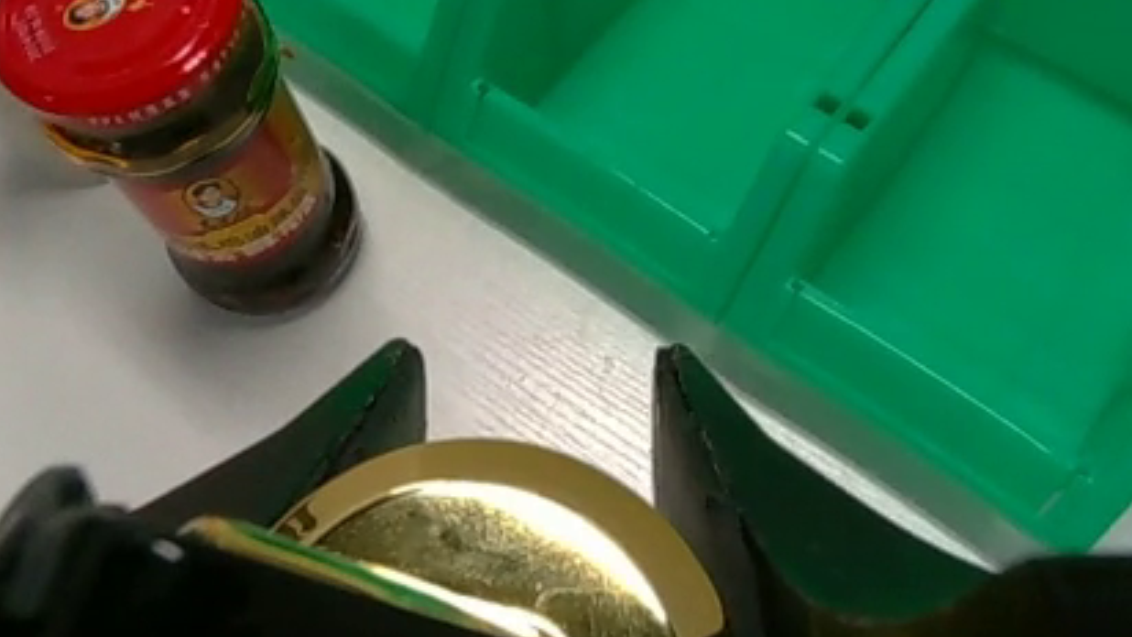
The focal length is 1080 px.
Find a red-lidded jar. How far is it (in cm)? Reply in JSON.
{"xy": [127, 34], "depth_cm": 26.4}
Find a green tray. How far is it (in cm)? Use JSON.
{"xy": [987, 138], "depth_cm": 38.7}
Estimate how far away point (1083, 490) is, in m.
0.293
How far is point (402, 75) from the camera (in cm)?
37.2
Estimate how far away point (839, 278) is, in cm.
36.7
